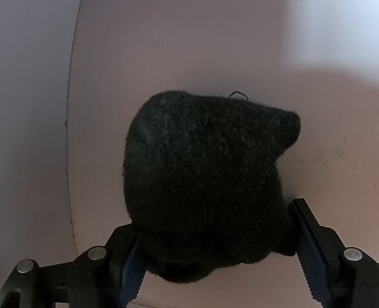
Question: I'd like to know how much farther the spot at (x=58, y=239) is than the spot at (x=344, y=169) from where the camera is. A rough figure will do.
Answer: 29 mm

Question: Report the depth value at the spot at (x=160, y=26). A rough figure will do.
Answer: 107 mm

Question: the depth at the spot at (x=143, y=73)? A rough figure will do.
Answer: 114 mm

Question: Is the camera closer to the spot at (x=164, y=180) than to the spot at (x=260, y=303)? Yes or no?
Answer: Yes

